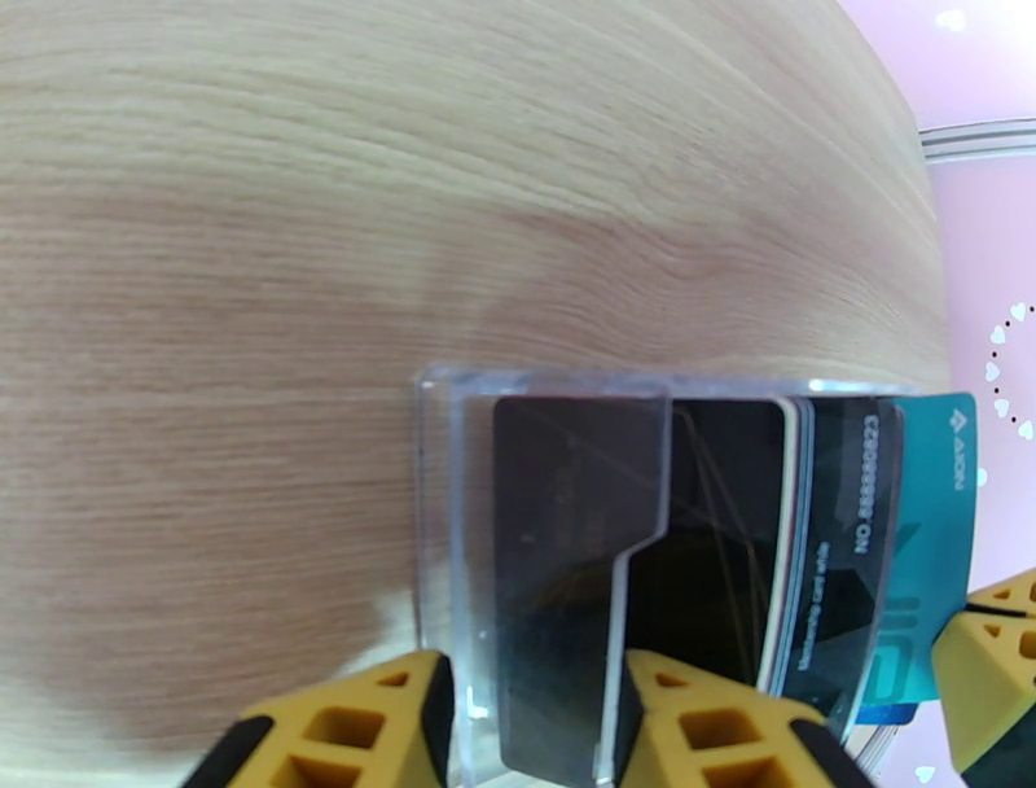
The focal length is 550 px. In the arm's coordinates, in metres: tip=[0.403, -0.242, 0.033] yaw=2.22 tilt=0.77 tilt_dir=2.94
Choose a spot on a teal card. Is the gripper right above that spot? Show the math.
Teal card: pixel (926, 592)
Going straight down, the gripper lands at: (522, 665)
Offset right in the picture ≈ 0.086 m
Offset up in the picture ≈ 0.001 m
Picture right, in the arm's axes = (cos(yaw), sin(yaw)) = (cos(2.22), sin(2.22)) = (-0.605, 0.797)
Picture up, in the arm's axes = (-sin(yaw), cos(yaw)) = (-0.797, -0.605)
Move = offset right * picture right + offset up * picture up = 0.086 * (-0.605, 0.797) + 0.001 * (-0.797, -0.605) = (-0.053, 0.068) m
Goal = tip + move = (0.403, -0.242) + (-0.053, 0.068) = (0.350, -0.174) m
Distance to move = sqrt((-0.053)^2 + 0.068^2) = 0.086 m
Lined up (within 0.02 m)? 0.086 >= 0.02, so no
